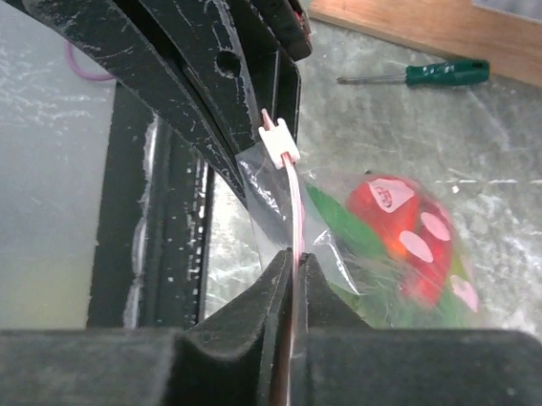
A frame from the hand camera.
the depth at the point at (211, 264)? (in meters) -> I'd estimate 0.438 m.
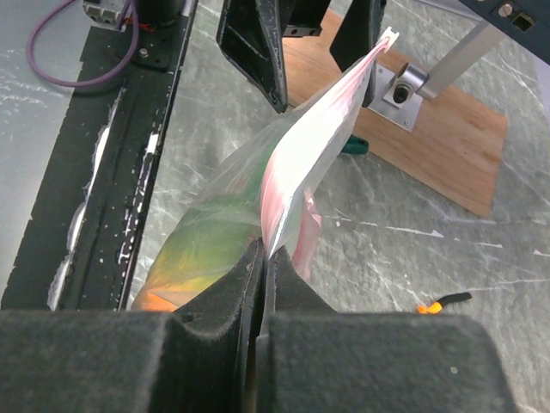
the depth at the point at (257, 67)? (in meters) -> I'd estimate 0.291 m.
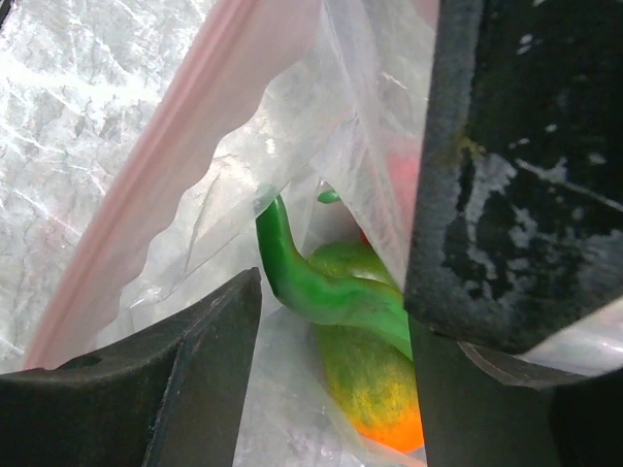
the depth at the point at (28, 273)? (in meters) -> I'd estimate 0.201 m.
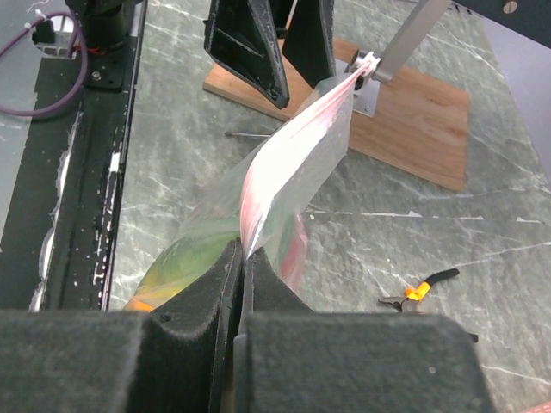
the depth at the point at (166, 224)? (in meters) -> I'd estimate 0.471 m.
